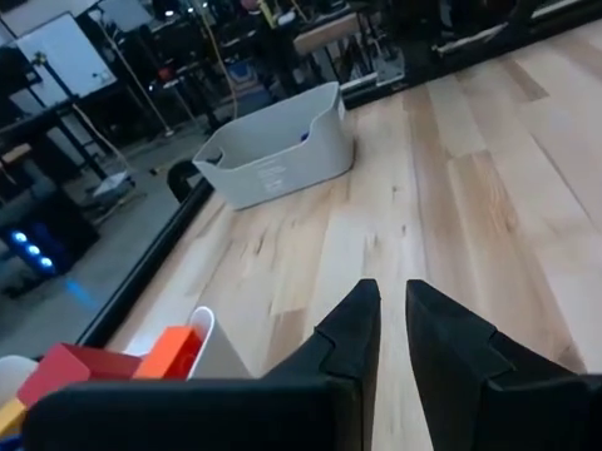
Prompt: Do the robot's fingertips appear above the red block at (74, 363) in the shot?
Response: Yes

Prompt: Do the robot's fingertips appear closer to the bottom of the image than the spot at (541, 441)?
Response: No

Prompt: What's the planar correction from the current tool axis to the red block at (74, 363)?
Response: Left 143mm, down 71mm

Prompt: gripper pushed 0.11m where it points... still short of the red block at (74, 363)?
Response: No

